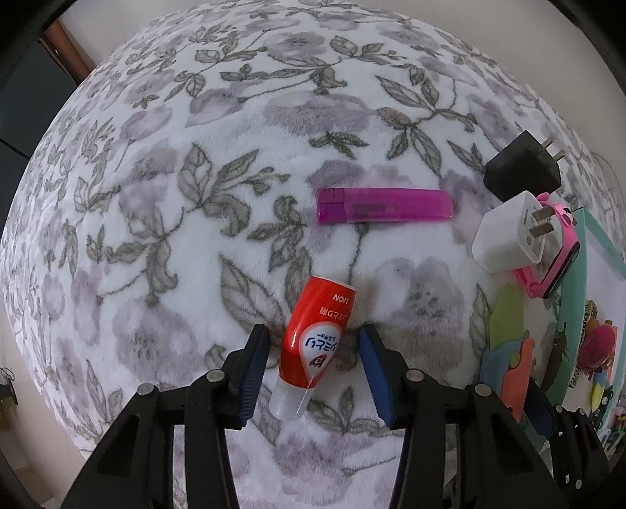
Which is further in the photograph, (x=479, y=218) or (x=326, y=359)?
(x=479, y=218)

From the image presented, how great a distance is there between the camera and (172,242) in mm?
134

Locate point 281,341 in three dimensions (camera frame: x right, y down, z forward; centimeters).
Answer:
(-1.7, 3.9, 12.5)

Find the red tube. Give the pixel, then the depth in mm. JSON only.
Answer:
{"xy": [315, 345], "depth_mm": 103}

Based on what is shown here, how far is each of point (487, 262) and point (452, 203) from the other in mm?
44

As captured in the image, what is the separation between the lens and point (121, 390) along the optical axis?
119 millimetres

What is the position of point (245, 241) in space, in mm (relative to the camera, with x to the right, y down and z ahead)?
(-38, -16, 133)

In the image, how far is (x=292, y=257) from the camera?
0.13 meters

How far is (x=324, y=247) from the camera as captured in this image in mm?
131

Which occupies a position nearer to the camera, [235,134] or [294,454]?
[294,454]

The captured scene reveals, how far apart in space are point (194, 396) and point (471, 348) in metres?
0.15

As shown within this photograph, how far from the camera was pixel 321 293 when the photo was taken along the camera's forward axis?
107 mm

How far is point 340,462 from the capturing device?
0.11 m

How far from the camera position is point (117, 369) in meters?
0.12

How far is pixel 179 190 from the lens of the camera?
0.14m

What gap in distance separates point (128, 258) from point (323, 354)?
145 mm

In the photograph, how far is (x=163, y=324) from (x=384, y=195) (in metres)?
0.15
